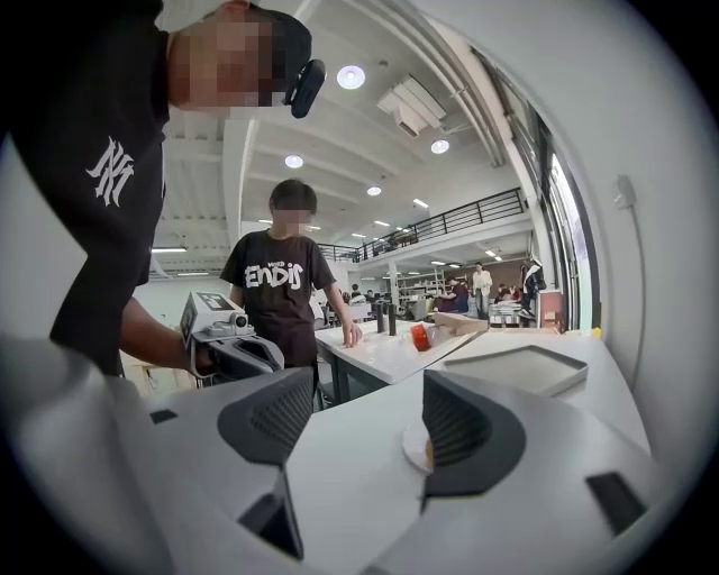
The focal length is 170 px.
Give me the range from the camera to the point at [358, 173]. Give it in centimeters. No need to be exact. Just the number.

559

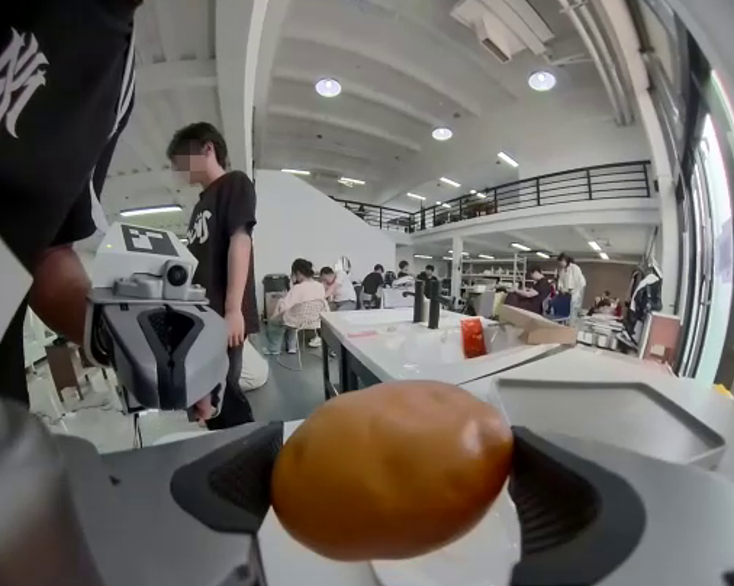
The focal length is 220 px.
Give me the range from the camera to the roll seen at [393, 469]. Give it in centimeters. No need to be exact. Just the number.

6

